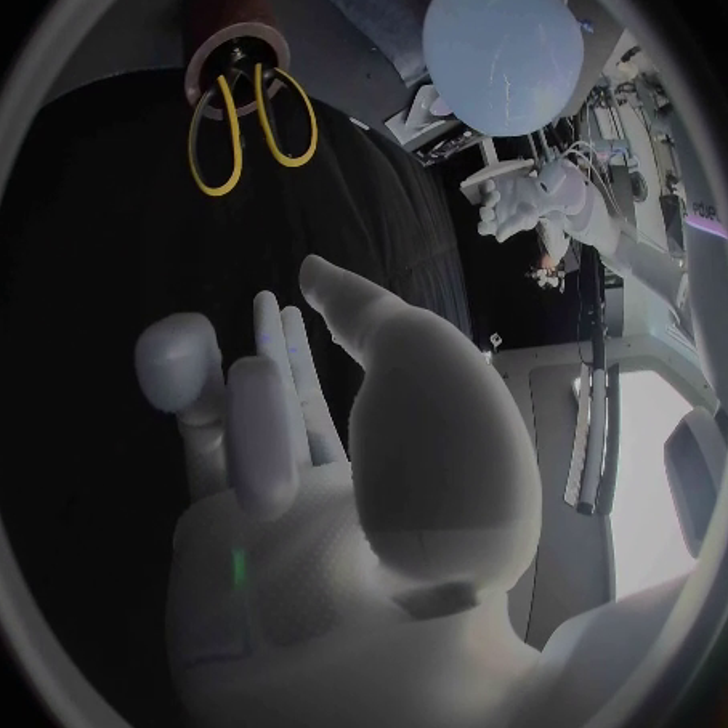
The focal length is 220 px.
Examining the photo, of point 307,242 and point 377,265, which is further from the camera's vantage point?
point 377,265

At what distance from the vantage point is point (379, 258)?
95.2cm

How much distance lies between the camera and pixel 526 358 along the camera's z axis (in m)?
2.460

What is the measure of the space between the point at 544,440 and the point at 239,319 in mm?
2210

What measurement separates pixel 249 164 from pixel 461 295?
2496 mm

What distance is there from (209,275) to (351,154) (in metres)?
0.822

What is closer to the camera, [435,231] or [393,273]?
[393,273]

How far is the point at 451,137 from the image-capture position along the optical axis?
0.521 metres

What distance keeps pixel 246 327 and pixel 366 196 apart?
776 mm

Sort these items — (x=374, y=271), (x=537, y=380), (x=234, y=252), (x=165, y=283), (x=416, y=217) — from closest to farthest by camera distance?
1. (x=165, y=283)
2. (x=234, y=252)
3. (x=374, y=271)
4. (x=416, y=217)
5. (x=537, y=380)

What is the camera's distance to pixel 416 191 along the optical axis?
1495 millimetres

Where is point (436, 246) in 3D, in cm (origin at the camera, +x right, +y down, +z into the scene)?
(65.7, -83.8, 176.6)

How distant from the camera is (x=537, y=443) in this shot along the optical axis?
147.9 cm

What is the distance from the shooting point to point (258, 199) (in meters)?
0.491

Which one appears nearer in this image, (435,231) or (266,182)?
(266,182)

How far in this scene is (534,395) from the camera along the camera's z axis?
191.1cm

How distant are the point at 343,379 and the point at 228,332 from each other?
0.402m

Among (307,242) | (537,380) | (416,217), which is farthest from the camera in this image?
(537,380)

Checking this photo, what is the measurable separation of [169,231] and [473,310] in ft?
10.721

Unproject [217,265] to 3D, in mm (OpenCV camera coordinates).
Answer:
(-342, -185, 415)

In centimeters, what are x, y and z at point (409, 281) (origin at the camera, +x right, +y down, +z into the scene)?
(26.8, -38.4, 121.0)

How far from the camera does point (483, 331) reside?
2875mm

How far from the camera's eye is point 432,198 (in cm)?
185.7
